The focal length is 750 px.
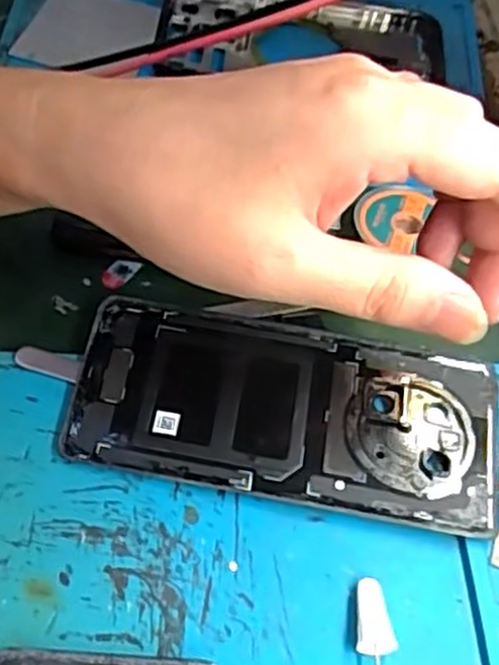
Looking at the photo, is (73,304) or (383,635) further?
(73,304)

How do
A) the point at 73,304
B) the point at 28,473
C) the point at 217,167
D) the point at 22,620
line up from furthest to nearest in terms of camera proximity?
the point at 73,304 → the point at 28,473 → the point at 22,620 → the point at 217,167

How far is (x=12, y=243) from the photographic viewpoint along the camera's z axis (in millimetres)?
309

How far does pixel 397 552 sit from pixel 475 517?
0.03 m

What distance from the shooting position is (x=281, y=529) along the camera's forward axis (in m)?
0.26

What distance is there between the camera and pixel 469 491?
271mm

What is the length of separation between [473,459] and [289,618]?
0.291 ft

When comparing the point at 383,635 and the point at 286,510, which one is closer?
the point at 383,635

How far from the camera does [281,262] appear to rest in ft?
0.69

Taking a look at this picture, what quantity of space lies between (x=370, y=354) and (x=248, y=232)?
0.11 m

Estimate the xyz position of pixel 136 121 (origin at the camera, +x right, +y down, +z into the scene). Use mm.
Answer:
(-31, -58, 206)

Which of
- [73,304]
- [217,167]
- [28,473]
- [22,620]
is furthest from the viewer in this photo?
[73,304]

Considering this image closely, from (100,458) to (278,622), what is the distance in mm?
82

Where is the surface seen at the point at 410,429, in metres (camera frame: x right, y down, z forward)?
(0.058, 0.036, 0.283)

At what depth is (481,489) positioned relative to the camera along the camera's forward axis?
0.900 feet

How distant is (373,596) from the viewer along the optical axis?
24.6 cm

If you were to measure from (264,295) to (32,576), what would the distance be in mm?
121

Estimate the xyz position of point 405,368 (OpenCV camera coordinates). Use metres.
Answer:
(0.059, 0.014, 0.297)

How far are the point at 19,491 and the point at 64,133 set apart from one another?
0.12 m

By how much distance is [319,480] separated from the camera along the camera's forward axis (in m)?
0.27

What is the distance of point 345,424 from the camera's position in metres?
0.28

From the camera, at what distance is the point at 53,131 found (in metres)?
0.21
